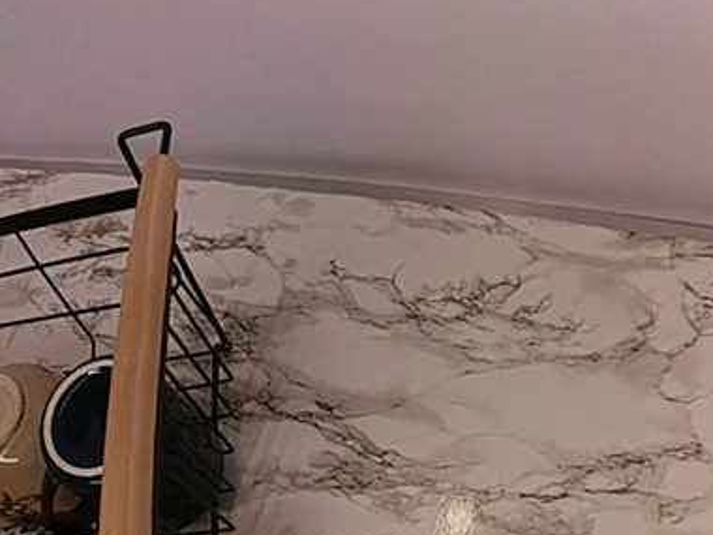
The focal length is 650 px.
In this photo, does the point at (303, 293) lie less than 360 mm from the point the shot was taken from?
Nope
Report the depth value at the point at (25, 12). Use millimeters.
507 mm
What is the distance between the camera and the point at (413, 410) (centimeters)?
42.1 cm
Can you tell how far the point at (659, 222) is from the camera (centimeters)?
48.1 cm
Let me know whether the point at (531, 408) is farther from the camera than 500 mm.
Nope
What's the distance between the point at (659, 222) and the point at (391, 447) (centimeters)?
27.9 cm
